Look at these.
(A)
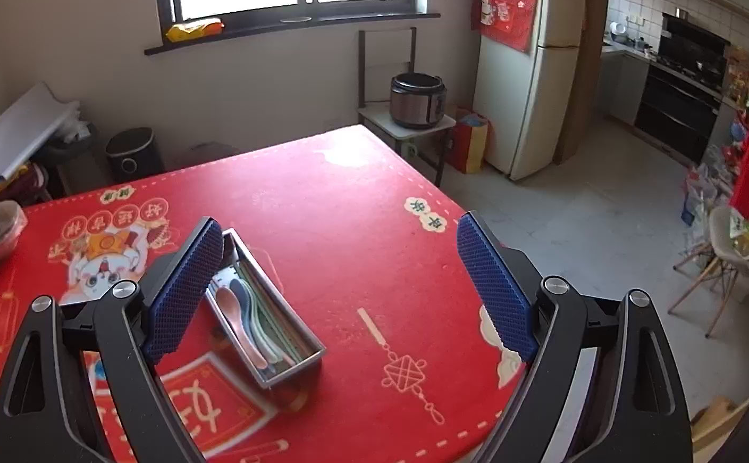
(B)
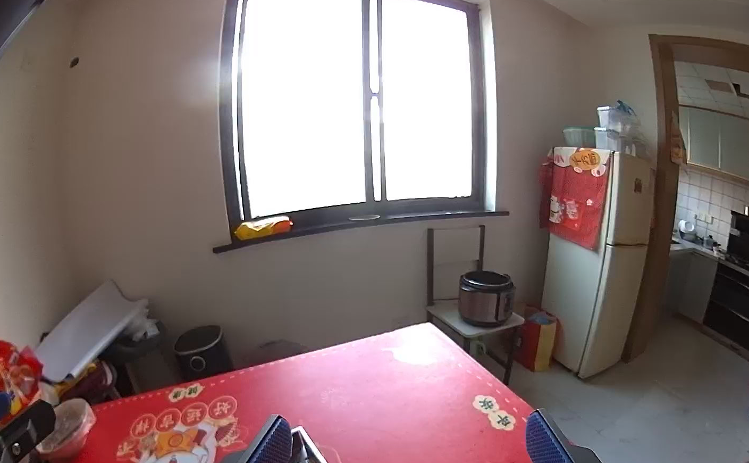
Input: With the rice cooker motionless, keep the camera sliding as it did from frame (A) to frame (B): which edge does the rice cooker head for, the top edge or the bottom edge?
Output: The bottom edge
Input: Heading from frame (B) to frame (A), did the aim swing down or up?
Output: Down
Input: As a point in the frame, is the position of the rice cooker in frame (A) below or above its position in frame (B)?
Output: Above
